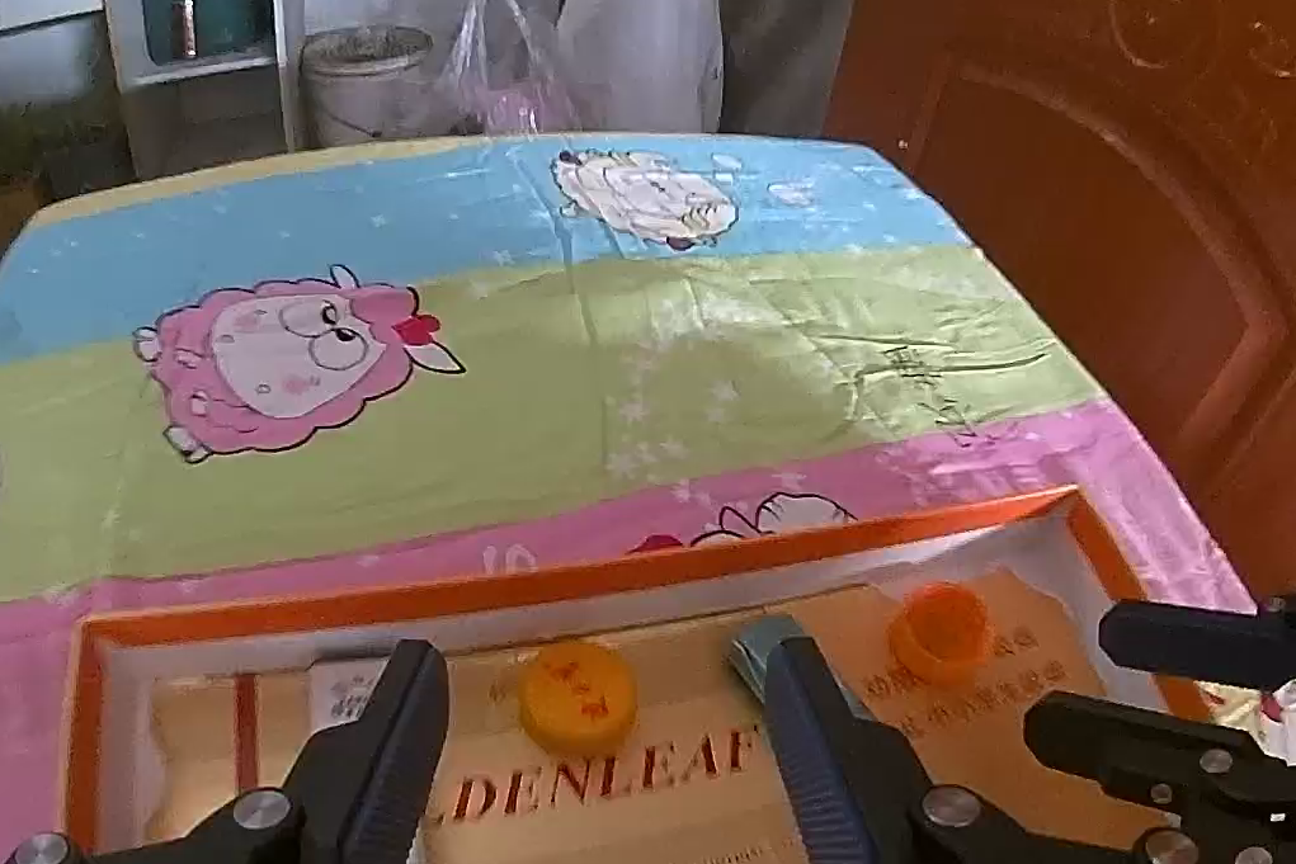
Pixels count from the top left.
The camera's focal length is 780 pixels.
Prompt: Is the yellow bottle cap @ (580, 699) more than 4.8 centimeters wide, edge to edge?
Response: no

Prompt: how far away is the yellow bottle cap @ (580, 699) from the camera in this shot
Use centimeters. Round it. Number only.
Response: 18

